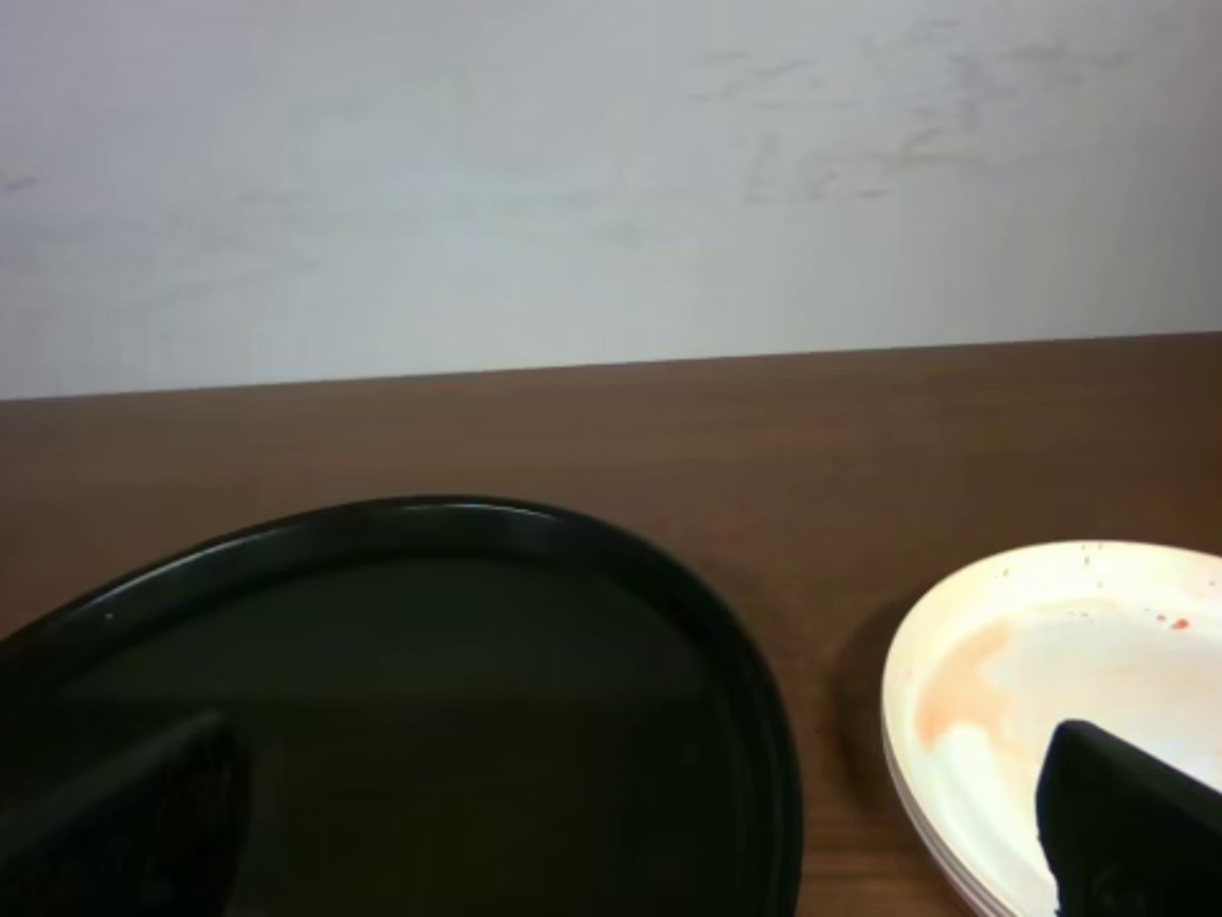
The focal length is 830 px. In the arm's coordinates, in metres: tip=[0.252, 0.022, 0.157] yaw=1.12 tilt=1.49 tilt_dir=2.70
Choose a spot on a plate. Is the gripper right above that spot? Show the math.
Plate: pixel (1151, 640)
Going straight down, the gripper lands: below the picture
Gap right in the picture ≈ 0.186 m
Gap up in the picture ≈ 0.187 m
Picture right, in the arm's axes = (cos(yaw), sin(yaw)) = (cos(1.12), sin(1.12)) = (0.436, 0.900)
Picture up, in the arm's axes = (-sin(yaw), cos(yaw)) = (-0.900, 0.436)
Move = gap right × picture right + gap up × picture up = 0.186 × (0.436, 0.900) + 0.187 × (-0.900, 0.436) = (-0.087, 0.249) m
New position = tip + move = (0.252, 0.022) + (-0.087, 0.249) = (0.165, 0.271) m
Length of the move = √((-0.087)² + 0.249²) = 0.264 m
Lined up (within 0.02 m)? 0.264 ≥ 0.02, so no
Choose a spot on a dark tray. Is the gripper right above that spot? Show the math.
Dark tray: pixel (484, 683)
Going straight down, the gripper lands: below the picture
Gap right in the picture ≈ -0.085 m
Gap up in the picture ≈ 0.190 m
Picture right, in the arm's axes = (cos(yaw), sin(yaw)) = (cos(1.12), sin(1.12)) = (0.436, 0.900)
Picture up, in the arm's axes = (-sin(yaw), cos(yaw)) = (-0.900, 0.436)
Move = gap right × picture right + gap up × picture up = -0.085 × (0.436, 0.900) + 0.190 × (-0.900, 0.436) = (-0.208, 0.006) m
New position = tip + move = (0.252, 0.022) + (-0.208, 0.006) = (0.044, 0.028) m
Length of the move = √((-0.208)² + 0.006²) = 0.208 m
Lined up (within 0.02 m)? 0.208 ≥ 0.02, so no
